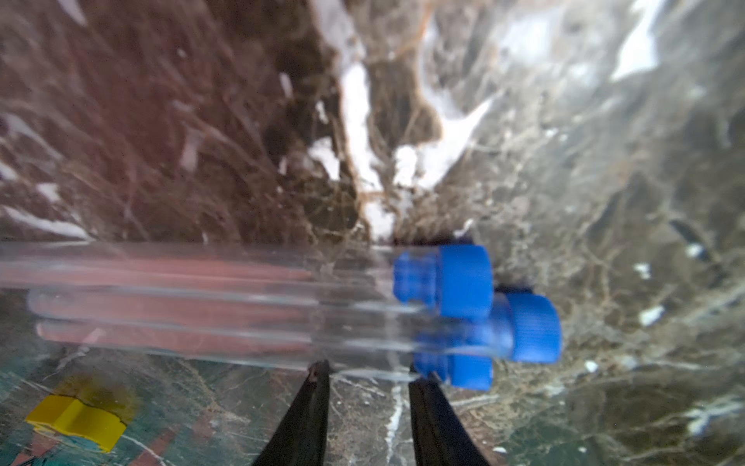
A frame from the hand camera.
Operator: How far apart are the jaw tips and the yellow toy clock located at <76, 420>?
Robot: Roughly 8.7 inches.
